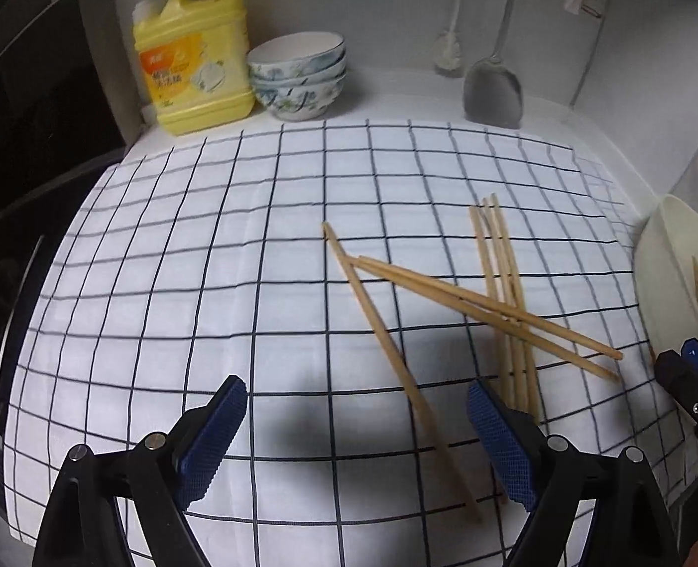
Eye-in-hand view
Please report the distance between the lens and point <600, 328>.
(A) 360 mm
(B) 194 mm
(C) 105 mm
B
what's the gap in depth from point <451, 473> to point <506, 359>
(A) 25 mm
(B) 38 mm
B
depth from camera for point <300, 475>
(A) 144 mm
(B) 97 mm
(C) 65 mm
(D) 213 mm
A
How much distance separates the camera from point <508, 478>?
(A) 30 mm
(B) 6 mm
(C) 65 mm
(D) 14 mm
C
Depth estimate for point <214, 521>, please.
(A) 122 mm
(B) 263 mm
A
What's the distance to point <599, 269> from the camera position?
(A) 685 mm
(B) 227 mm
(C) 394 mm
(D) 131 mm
B
